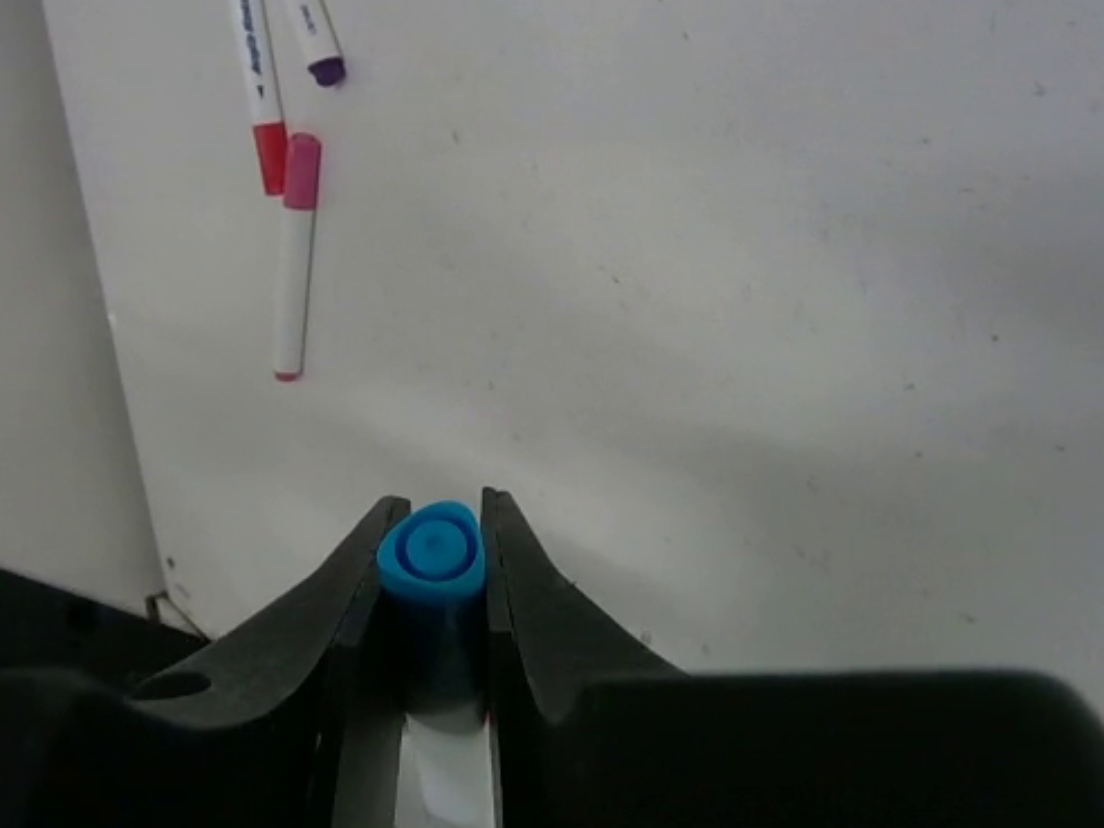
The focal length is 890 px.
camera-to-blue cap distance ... 11.3 cm
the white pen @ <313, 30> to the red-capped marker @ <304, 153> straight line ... 4.8 cm
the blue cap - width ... 1.4 cm
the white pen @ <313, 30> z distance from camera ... 33.0 cm
